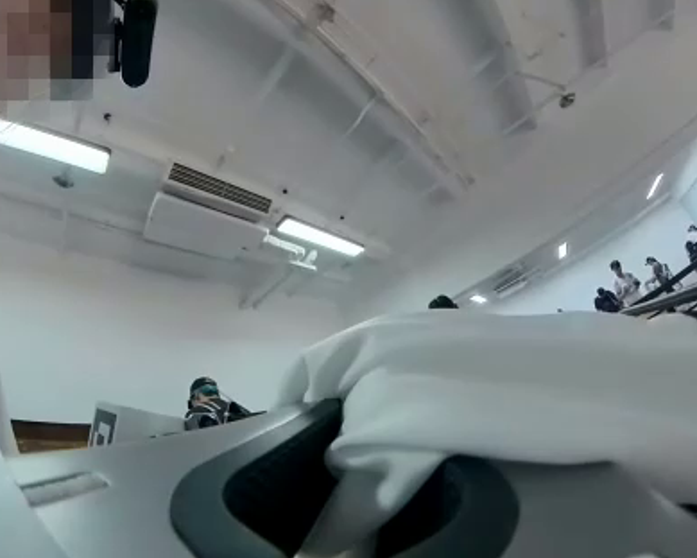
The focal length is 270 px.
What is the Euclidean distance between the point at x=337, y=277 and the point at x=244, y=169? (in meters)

2.405 m.

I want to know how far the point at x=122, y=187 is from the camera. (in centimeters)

194.8 cm.

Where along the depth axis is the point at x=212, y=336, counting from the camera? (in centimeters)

291.9 cm.

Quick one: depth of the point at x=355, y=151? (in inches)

104.7 in.

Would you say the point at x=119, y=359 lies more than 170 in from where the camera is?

No.

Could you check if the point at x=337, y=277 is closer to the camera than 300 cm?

No.

